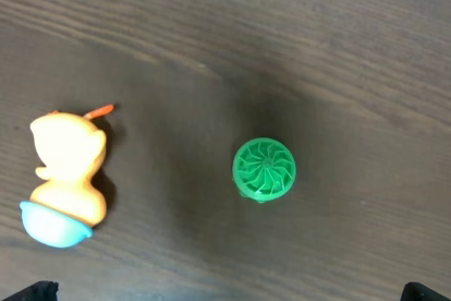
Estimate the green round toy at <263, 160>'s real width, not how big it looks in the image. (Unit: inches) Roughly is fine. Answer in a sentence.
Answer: It's about 2 in across.
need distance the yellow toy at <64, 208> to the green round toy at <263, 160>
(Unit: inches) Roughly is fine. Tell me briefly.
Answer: Somewhere around 6 in.
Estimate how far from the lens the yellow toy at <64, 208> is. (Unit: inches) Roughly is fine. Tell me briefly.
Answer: About 10 in.
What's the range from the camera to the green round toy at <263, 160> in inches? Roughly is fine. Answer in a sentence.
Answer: I'd say 11 in.
